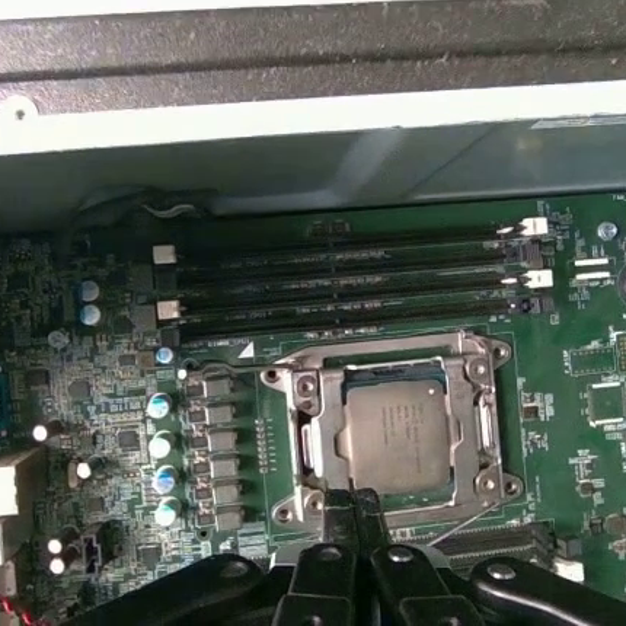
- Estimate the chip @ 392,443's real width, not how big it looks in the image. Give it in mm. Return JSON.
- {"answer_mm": 45}
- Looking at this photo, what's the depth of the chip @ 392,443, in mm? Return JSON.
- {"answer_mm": 225}
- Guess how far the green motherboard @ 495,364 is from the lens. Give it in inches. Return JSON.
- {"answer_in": 9.3}
